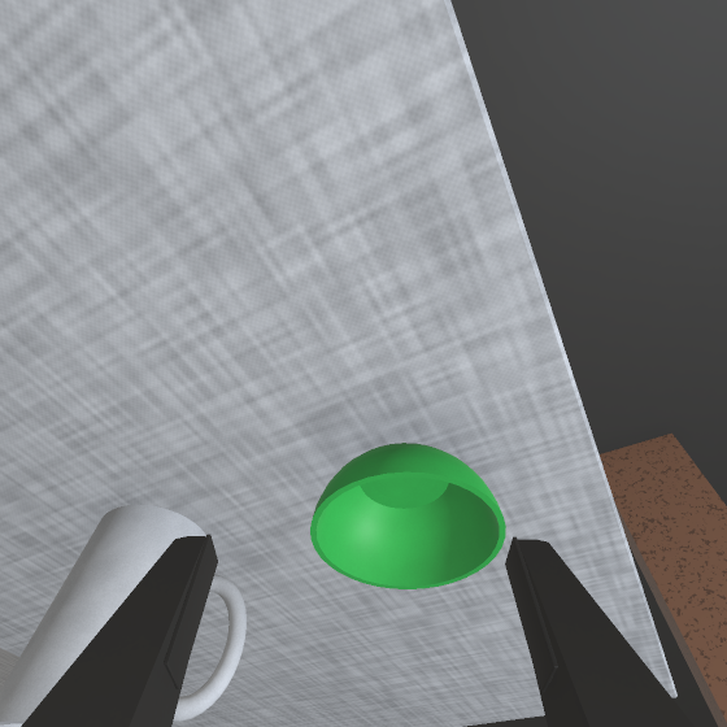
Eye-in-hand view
The distance between the lens and the mug at (x=99, y=596) is 0.229 metres.
The distance between the lens and the point at (x=609, y=580) is 0.305 metres.
The distance between the lens and the bowl at (x=406, y=518) is 0.261 metres.
The distance between the lens and the point at (x=705, y=426) is 1.389 metres.
The distance between the lens and the point at (x=695, y=531) is 1.173 metres.
